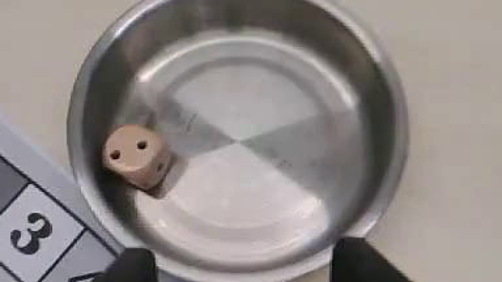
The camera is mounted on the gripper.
Prompt: Determine if the steel bowl near (375, 179) sits right or left of the tan die in the picture.
Response: right

Prompt: is the tan die less than 5.2cm across
(Y/N)
Response: Y.

